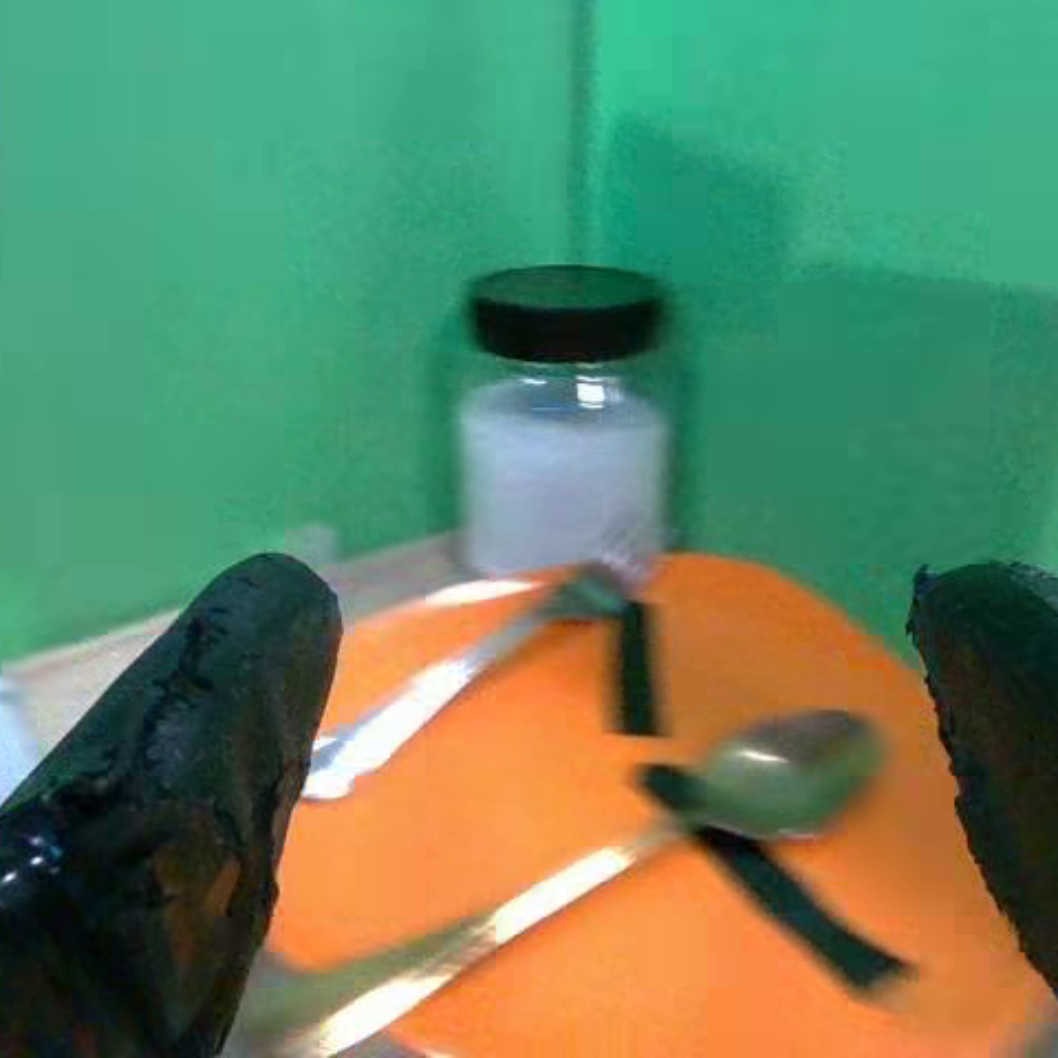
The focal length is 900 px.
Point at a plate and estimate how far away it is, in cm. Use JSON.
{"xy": [662, 968], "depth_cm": 22.5}
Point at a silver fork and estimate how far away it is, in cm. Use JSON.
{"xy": [602, 585], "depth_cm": 36.6}
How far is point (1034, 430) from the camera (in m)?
0.31
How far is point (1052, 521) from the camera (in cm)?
31.7
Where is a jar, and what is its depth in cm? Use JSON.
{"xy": [563, 428], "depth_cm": 40.4}
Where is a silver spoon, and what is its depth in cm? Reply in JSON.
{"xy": [779, 781], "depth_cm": 27.5}
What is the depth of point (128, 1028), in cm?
6.2
